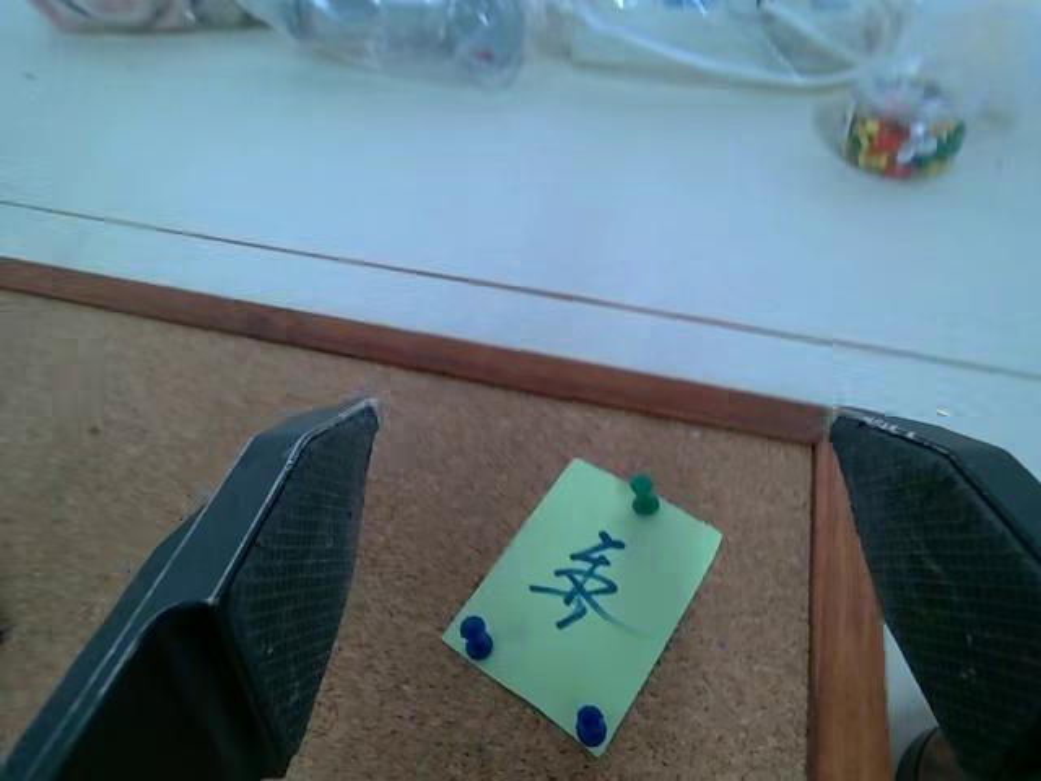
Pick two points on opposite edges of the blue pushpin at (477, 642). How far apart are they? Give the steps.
True size ≈ 1.2 cm
Opposite edges: (467, 617), (484, 658)
Size in the image = √((484 - 467)² + (658 - 617)²) = 44 px
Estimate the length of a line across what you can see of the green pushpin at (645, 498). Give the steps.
True size ≈ 1.2 cm
Opposite edges: (642, 474), (647, 514)
Size in the image = √((647 - 642)² + (514 - 474)²) = 40 px
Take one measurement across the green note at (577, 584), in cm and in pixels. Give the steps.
True size ≈ 5.1 cm
Opposite edges: (514, 539), (663, 647)
Size in the image = √((663 - 514)² + (647 - 539)²) = 184 px
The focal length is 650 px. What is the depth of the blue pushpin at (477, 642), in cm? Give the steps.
Distance from the camera = focal length × true size / size in the image = 650 × 1.2 / 44 = 17.7 cm
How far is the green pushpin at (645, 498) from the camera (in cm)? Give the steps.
Distance from the camera = focal length × true size / size in the image = 650 × 1.2 / 40 = 19.5 cm
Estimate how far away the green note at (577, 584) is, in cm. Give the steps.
Distance from the camera = focal length × true size / size in the image = 650 × 5.1 / 184 = 18.0 cm
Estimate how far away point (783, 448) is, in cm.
21.1
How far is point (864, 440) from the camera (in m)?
0.091
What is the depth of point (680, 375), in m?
0.245
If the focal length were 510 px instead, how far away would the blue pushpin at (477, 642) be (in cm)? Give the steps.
Distance from the camera = focal length × true size / size in the image = 510 × 1.2 / 44 = 13.9 cm
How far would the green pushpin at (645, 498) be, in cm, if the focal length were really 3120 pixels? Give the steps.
Distance from the camera = focal length × true size / size in the image = 3120 × 1.2 / 40 = 93.6 cm
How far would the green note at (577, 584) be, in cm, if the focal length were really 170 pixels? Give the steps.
Distance from the camera = focal length × true size / size in the image = 170 × 5.1 / 184 = 4.7 cm
